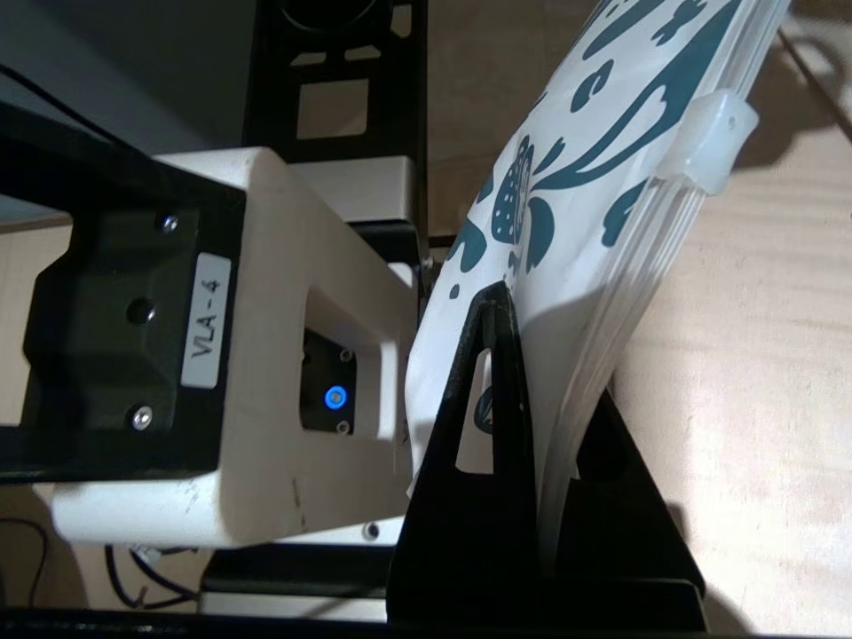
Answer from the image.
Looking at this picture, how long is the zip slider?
Tip to tip, the zip slider measures about 0.5 inches.

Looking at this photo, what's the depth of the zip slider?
Seen from the camera, the zip slider lies at a depth of 2.7 inches.

